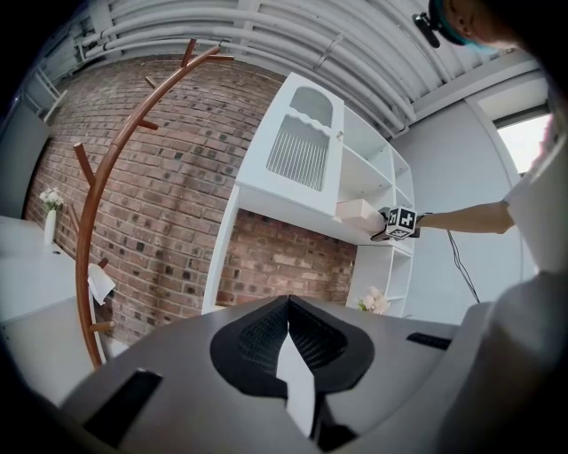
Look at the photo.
Estimate depth: the point at column 272, row 138. Report lengths in centimeters. Leave out the unit. 34.7
Estimate depth: the point at column 197, row 307. Report lengths in centimeters. Leave out the unit. 50.8
Estimate depth: the point at column 172, row 222. Report lengths in centimeters. Leave out the unit. 50.2
Estimate depth: the point at column 324, row 294. Report lengths in centimeters. Leave out the unit. 74.1
Estimate depth: the point at column 341, row 283. Report lengths in centimeters. Leave out the unit. 79.4
Estimate depth: the point at column 347, row 234. Report lengths in centimeters. Leave out the unit. 57.3
